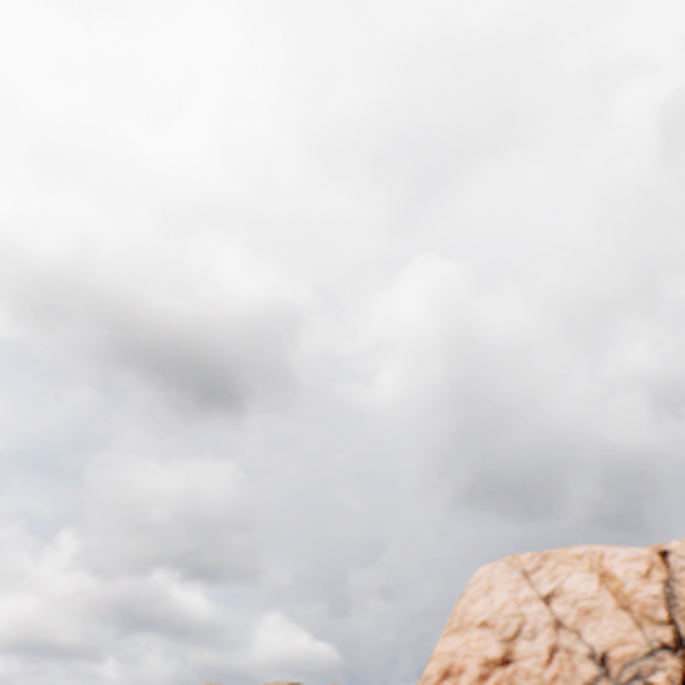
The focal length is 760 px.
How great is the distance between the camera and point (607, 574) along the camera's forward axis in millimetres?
77823

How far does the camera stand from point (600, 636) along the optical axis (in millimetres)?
74335

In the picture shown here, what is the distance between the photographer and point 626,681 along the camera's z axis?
6992cm

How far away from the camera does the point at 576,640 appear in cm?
7571

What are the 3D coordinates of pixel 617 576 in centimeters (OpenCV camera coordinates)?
(2768, 2473, 7693)

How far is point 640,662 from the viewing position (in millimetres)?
70386

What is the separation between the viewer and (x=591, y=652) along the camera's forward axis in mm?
73803

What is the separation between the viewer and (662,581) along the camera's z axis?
242 ft

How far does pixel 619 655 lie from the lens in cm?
7198

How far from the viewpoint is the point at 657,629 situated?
71.1 m
